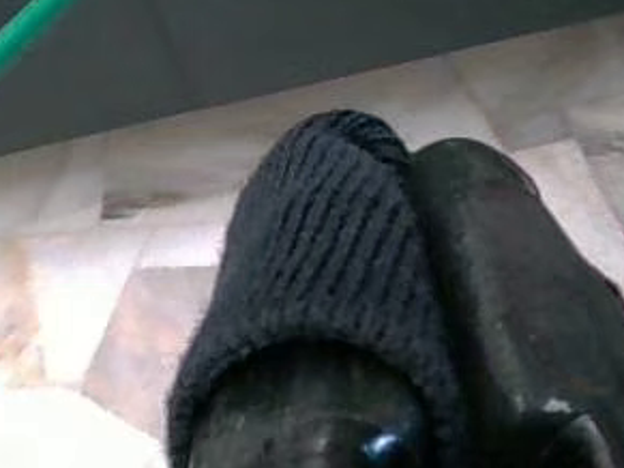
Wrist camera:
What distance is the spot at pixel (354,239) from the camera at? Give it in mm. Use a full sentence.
The spot at pixel (354,239) appears at a camera distance of 69 mm.

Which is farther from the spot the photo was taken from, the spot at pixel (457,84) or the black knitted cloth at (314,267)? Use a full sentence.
In terms of distance to the camera, between the spot at pixel (457,84) and the black knitted cloth at (314,267) the larger belongs to the spot at pixel (457,84).

